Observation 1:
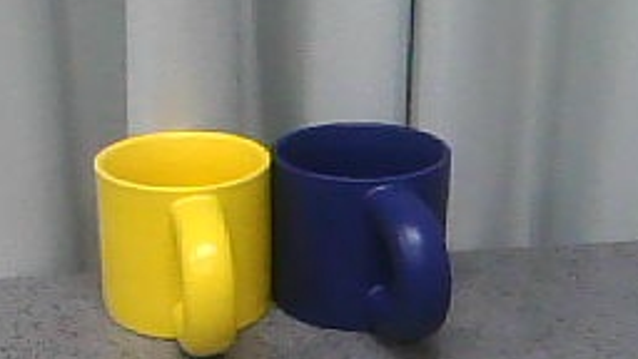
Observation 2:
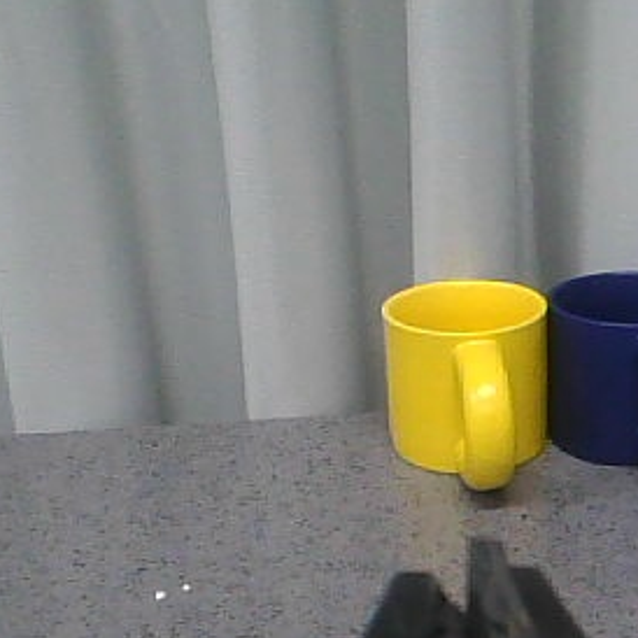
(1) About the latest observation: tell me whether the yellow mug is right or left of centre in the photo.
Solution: Right.
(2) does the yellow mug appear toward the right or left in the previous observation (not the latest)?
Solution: Left.
